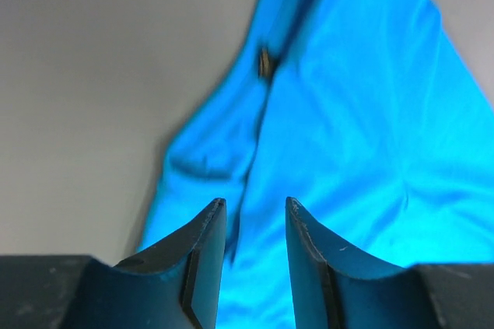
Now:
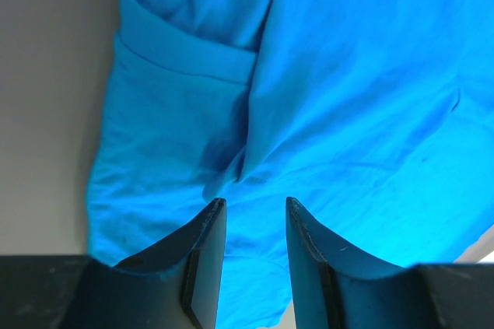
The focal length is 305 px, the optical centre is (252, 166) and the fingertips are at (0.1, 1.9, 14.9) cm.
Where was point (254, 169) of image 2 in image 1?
[243, 254]
